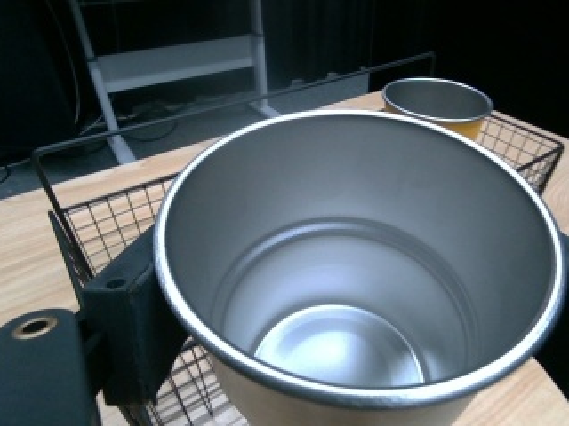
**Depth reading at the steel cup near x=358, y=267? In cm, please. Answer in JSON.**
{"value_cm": 13.0}

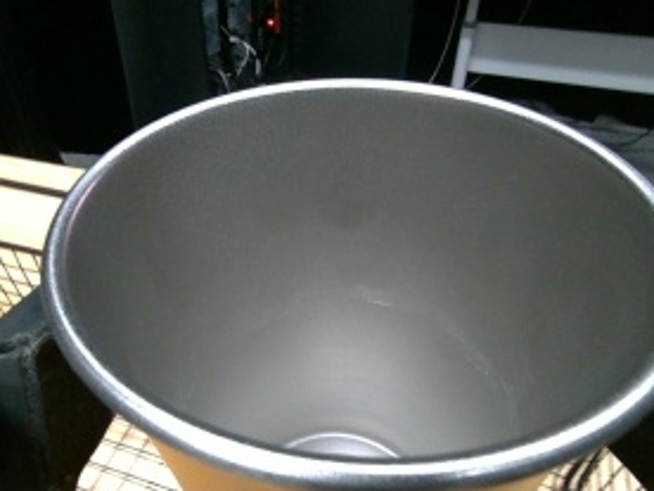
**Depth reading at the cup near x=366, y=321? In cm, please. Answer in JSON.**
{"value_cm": 12.4}

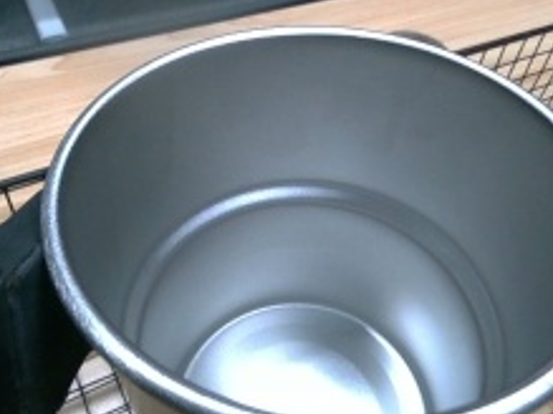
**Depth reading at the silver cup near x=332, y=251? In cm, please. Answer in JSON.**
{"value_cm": 13.4}

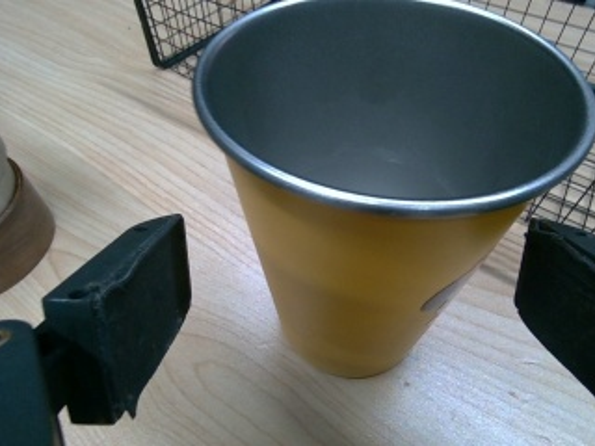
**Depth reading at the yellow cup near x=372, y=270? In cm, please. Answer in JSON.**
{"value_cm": 8.3}

